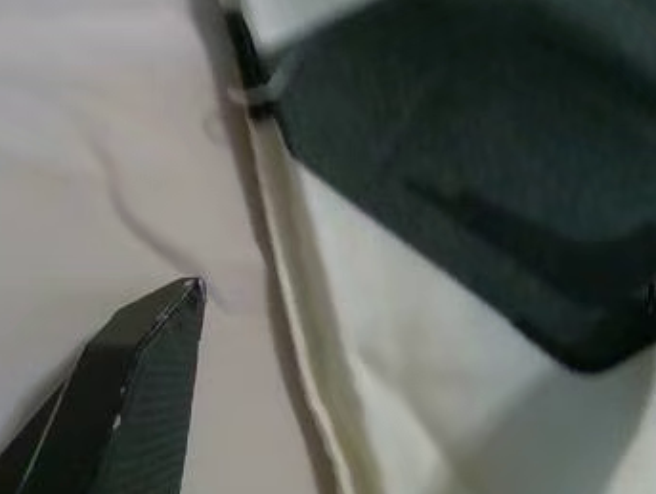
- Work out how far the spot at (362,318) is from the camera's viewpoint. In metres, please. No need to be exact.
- 0.11 metres
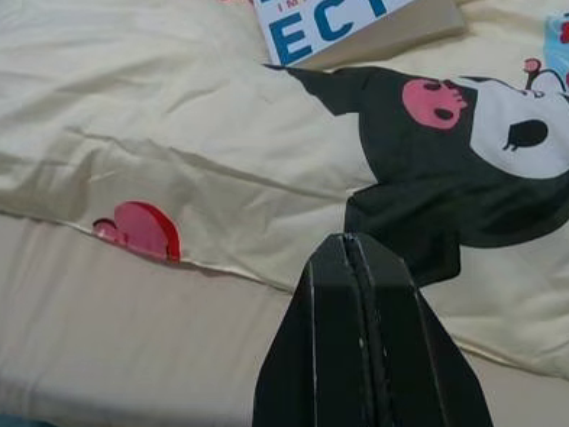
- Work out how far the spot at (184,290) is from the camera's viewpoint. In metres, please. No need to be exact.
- 0.39 metres
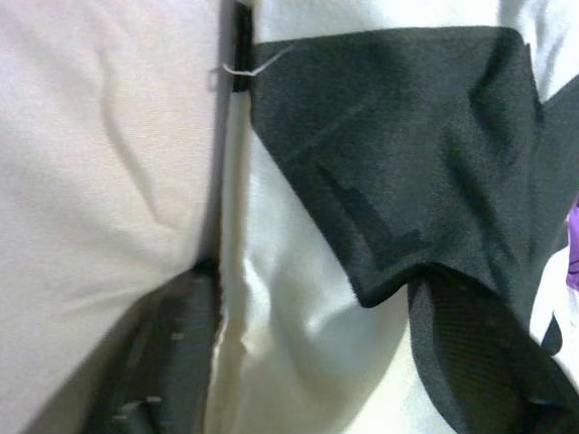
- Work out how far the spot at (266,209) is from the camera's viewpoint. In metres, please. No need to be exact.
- 0.09 metres
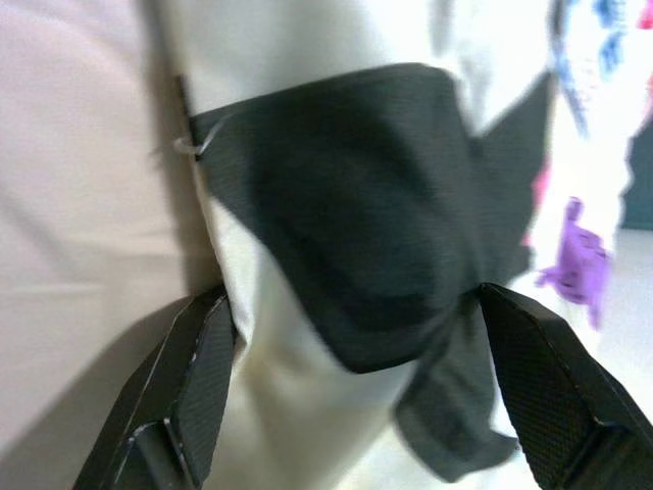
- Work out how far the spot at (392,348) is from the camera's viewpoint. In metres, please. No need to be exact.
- 0.10 metres
